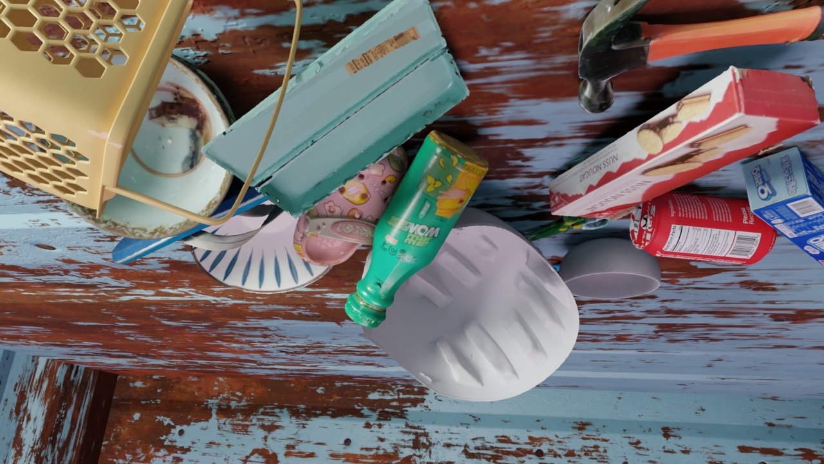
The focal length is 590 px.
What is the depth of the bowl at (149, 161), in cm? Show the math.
Opposite edges: (212, 81), (104, 231)
Actual size across the view ≈ 15.9 cm
Size in the image = √((212 - 104)² + (231 - 81)²) = 185 px
Depth = focal length × actual size / size in the image = 590 × 15.9 / 185 = 50.7 cm
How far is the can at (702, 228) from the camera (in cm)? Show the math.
Opposite edges: (630, 222), (776, 235)
Actual size across the view ≈ 16.9 cm
Size in the image = √((776 - 630)² + (235 - 222)²) = 147 px
Depth = focal length × actual size / size in the image = 590 × 16.9 / 147 = 67.8 cm
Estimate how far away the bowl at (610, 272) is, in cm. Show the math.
Opposite edges: (559, 270), (660, 270)
Actual size across the view ≈ 14.2 cm
Size in the image = 660 - 559 = 101 px
Depth = focal length × actual size / size in the image = 590 × 14.2 / 101 = 83.0 cm
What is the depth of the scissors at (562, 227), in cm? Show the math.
Opposite edges: (524, 235), (608, 219)
Actual size across the view ≈ 11.3 cm
Size in the image = √((608 - 524)² + (235 - 219)²) = 86 px
Depth = focal length × actual size / size in the image = 590 × 11.3 / 86 = 77.5 cm
